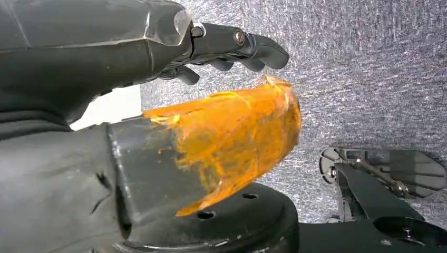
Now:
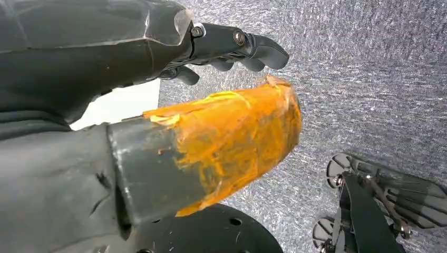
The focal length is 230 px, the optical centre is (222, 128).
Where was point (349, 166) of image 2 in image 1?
[339, 158]
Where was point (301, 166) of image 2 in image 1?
[295, 172]
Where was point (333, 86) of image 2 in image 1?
[304, 89]
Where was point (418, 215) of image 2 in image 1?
[414, 186]
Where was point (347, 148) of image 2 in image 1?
[332, 142]
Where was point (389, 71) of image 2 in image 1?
[347, 64]
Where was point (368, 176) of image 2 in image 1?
[358, 160]
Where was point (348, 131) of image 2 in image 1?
[329, 125]
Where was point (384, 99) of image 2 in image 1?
[351, 88]
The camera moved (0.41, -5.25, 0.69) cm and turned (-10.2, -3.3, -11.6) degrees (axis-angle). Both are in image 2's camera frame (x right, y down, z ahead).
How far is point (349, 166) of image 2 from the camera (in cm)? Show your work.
Same point in image 1: (339, 158)
Lens distortion: small
Without the rotation = (339, 158) rotated by (10.2, 3.3, 11.6) degrees = (350, 142)
Disparity in y = 142 − 166 = -24 px
Pixels from centre = 142 − 128 = 14 px
Depth = (focal length × move down − pixels from centre × move ahead) / disparity = (230 × (-5.25) − 14 × 0.69) / (-24) = (-1207.5 − 9.66) / (-24) = -1217.16 / (-24) = 50.7 cm
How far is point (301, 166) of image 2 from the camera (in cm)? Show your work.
Same point in image 1: (295, 172)
Lens distortion: small
Without the rotation = (295, 172) rotated by (10.2, 3.3, 11.6) degrees = (302, 146)
Disparity in y = 146 − 166 = -20 px
Pixels from centre = 146 − 128 = 18 px
Depth = (focal length × move down − pixels from centre × move ahead) / disparity = (230 × (-5.25) − 18 × 0.69) / (-20) = (-1207.5 − 12.42) / (-20) = -1219.92 / (-20) = 61.0 cm
